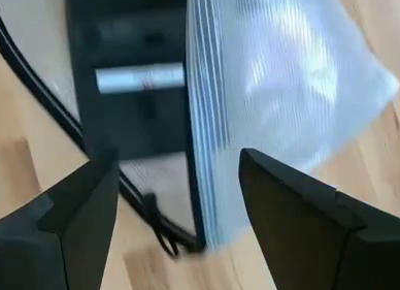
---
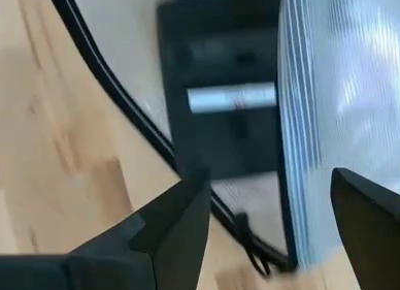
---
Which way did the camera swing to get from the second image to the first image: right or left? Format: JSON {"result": "right"}
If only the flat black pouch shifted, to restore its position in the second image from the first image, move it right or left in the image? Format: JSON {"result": "right"}
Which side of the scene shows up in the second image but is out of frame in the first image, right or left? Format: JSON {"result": "left"}
